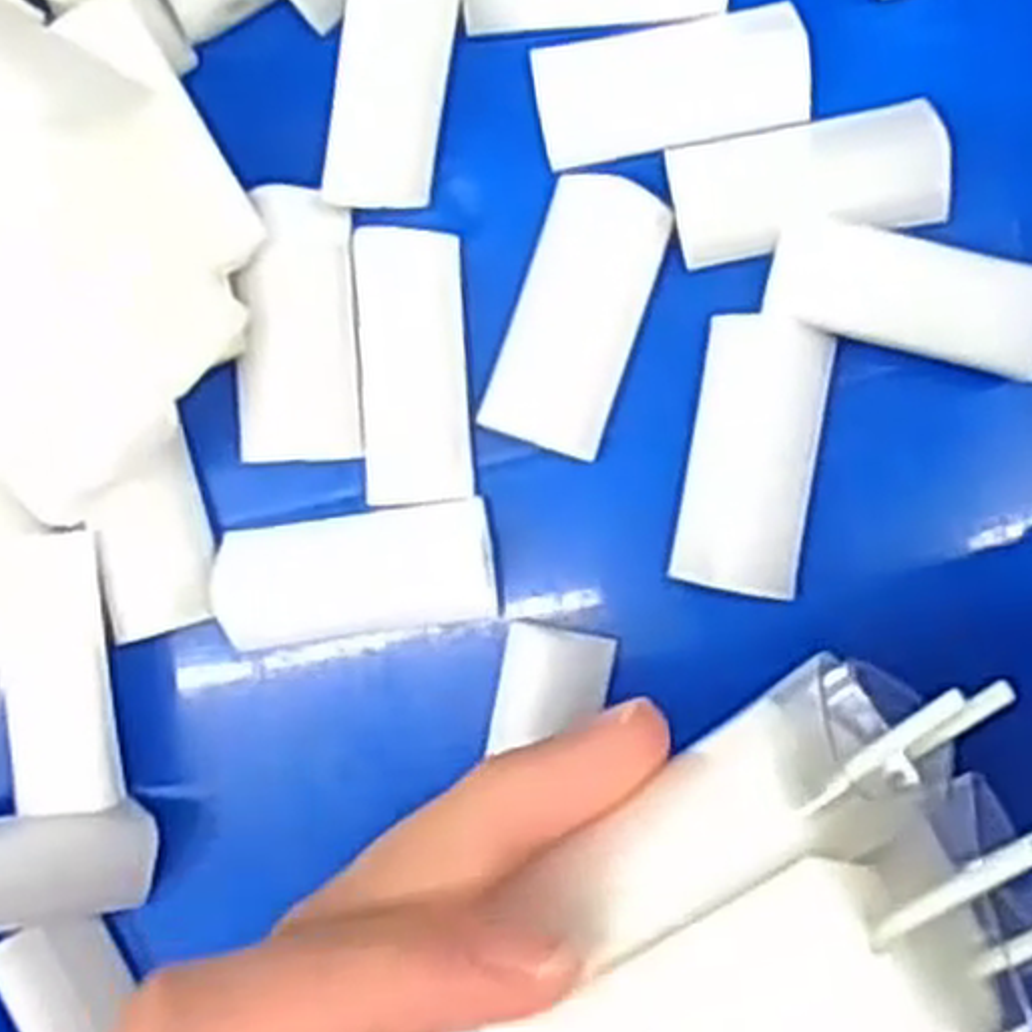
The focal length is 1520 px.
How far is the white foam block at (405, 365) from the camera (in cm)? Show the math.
Edge pixels: (400, 225), (415, 505)
Real span: about 4.7 cm
Apparent span = sqrt((415 - 400)^2 + (505 - 225)^2) = 280 px
Distance = focal length * real span / apparent span = 1520 * 4.7 / 280 = 25.5 cm
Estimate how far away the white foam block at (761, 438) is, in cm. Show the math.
Edge pixels: (777, 313), (730, 594)
Real span: about 4.7 cm
Apparent span = sqrt((777 - 730)^2 + (594 - 313)^2) = 285 px
Distance = focal length * real span / apparent span = 1520 * 4.7 / 285 = 25.1 cm
